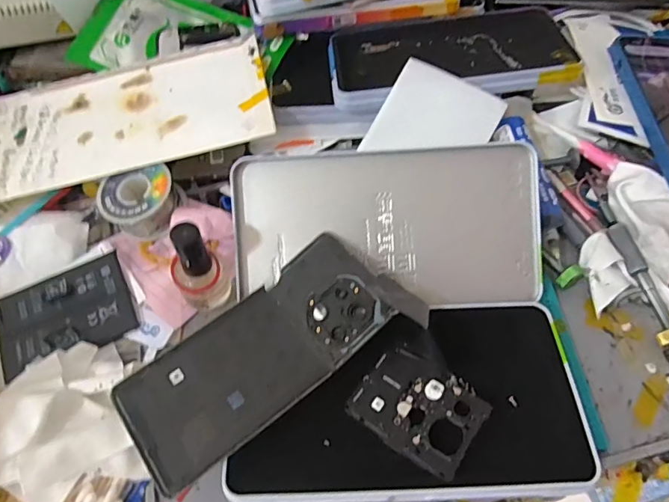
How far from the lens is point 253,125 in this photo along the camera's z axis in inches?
13.52

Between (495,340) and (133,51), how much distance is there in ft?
1.219

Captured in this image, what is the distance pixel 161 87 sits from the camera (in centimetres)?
37.6

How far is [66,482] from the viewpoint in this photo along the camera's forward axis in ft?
0.795

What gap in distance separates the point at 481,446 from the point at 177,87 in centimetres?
33.5

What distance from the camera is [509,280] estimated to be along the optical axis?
0.298 m

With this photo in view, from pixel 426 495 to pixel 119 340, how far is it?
8.31 inches

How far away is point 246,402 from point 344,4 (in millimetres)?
319

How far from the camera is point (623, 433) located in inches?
10.25

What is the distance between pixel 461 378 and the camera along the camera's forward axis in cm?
26.5

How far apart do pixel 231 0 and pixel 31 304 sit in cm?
32.8

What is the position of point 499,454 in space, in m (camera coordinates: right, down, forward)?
(0.085, 0.104, 0.239)

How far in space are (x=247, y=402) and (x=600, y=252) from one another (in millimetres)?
242

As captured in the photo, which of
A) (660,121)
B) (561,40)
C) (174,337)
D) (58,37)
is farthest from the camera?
(58,37)

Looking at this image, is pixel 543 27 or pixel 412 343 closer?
pixel 412 343

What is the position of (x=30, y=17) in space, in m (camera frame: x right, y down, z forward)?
(-0.263, -0.201, 0.401)

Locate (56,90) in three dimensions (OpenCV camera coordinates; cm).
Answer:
(-23.4, -13.4, 39.1)

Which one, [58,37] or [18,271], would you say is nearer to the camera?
[18,271]

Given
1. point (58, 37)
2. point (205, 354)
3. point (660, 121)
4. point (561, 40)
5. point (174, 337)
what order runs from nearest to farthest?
point (205, 354), point (174, 337), point (660, 121), point (561, 40), point (58, 37)

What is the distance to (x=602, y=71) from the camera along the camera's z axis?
1.227 feet

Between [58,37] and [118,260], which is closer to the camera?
[118,260]

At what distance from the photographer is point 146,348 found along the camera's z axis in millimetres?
302

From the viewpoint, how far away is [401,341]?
277 millimetres
